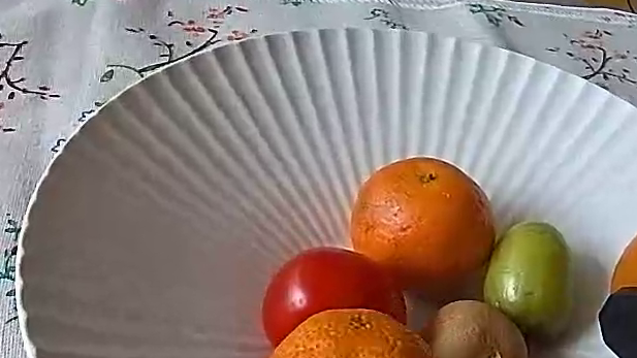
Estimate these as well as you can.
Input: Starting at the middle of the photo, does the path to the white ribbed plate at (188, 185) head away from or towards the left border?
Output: Towards.
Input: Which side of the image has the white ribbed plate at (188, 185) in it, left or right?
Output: Left.
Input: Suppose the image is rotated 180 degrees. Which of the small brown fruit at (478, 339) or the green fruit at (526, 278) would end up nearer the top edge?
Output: The small brown fruit.
